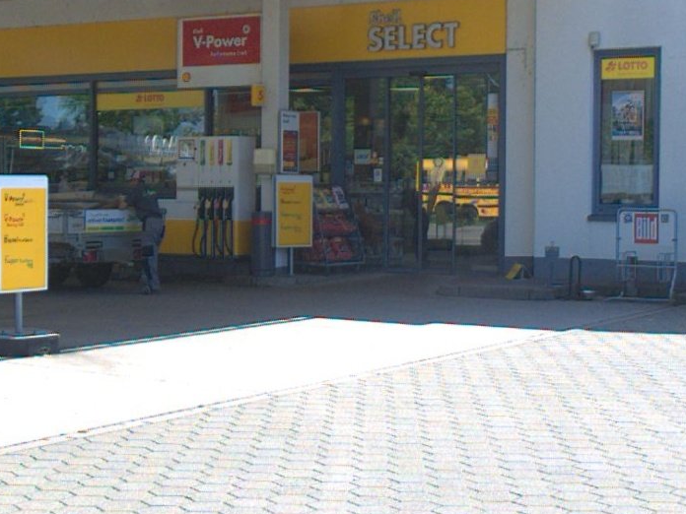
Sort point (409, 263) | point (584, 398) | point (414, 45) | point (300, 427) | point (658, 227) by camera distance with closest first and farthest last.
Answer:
1. point (300, 427)
2. point (584, 398)
3. point (658, 227)
4. point (414, 45)
5. point (409, 263)

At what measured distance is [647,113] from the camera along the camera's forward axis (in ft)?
70.3

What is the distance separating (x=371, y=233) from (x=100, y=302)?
19.6ft

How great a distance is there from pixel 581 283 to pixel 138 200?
235 inches

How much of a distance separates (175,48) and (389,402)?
15167mm

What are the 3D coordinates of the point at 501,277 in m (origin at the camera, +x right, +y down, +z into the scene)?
(2.17, 0.27, 22.02)

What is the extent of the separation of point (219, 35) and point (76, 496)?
1613 centimetres

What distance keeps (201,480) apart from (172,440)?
1.12 metres

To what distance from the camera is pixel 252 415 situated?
422 inches

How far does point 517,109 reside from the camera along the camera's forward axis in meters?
22.5

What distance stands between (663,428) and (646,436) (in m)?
0.31

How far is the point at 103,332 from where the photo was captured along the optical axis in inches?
635

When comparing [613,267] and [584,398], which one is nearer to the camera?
[584,398]

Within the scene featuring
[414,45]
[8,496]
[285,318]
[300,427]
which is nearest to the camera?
[8,496]

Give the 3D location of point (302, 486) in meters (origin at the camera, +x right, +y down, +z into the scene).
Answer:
(-0.22, 1.15, 8.39)

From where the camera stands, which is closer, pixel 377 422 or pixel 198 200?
pixel 377 422

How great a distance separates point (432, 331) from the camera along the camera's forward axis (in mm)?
16353

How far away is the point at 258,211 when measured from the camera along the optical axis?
2359 cm

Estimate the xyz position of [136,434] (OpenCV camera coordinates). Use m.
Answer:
(-1.29, 1.06, 9.91)

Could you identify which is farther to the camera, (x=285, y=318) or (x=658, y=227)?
(x=658, y=227)

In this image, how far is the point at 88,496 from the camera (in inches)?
318

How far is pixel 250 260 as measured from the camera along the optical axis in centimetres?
2333

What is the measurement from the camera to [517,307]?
19.0 meters
